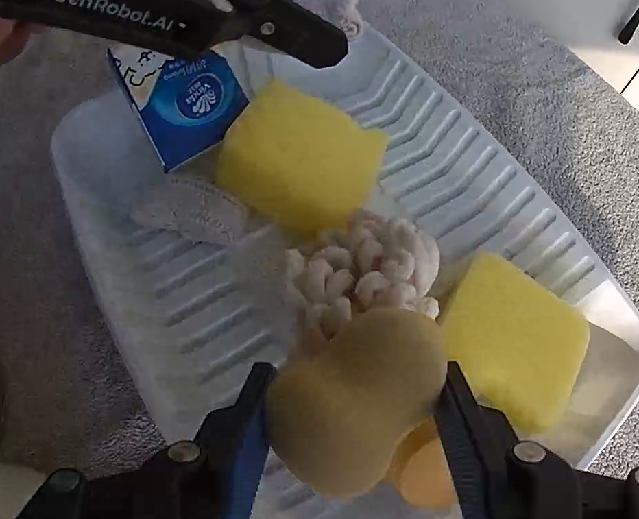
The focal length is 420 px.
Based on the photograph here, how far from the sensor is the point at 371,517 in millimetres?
142

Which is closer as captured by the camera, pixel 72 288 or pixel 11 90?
pixel 72 288

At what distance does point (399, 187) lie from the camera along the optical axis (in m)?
0.213

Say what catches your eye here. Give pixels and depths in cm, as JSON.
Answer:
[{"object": "cream knotted ball", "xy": [360, 271], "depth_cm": 15.0}, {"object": "blue tissue pack", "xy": [188, 100], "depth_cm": 18.3}, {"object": "tan gourd-shaped sponge", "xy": [353, 408], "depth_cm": 9.6}, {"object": "orange sponge", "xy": [422, 467], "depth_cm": 12.3}]

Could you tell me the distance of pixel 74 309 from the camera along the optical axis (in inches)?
6.75

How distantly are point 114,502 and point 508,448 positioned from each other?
8.0 cm

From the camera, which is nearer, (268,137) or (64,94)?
(268,137)

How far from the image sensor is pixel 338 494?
0.094m

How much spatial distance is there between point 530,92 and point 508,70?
0.027 meters

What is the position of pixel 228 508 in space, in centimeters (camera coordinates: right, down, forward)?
(-1.8, 4.6, 6.7)

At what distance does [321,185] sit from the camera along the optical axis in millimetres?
169

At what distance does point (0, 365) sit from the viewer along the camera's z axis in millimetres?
155

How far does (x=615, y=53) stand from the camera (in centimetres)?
33.0

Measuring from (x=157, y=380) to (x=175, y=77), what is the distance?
5.35 inches

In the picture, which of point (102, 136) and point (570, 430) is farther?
point (102, 136)

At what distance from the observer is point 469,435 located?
0.080 meters

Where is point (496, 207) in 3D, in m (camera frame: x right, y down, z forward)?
(0.091, -0.027, 0.202)

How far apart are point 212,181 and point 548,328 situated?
0.158 metres
